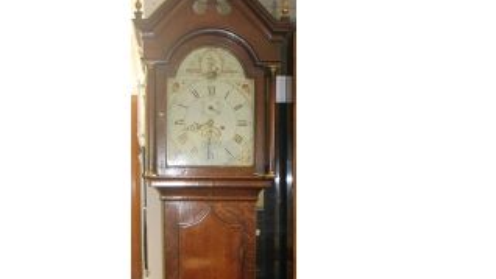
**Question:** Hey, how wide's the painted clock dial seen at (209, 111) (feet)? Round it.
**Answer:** roughly 1 foot

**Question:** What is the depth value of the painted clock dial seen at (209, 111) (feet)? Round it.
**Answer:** I'd estimate 10 feet.

